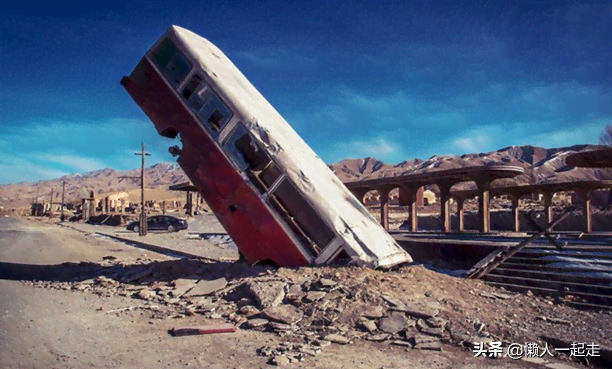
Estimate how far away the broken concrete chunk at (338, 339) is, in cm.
664.5
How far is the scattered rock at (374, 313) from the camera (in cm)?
752.3
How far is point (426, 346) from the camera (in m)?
6.43
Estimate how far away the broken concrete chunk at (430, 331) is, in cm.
692.6
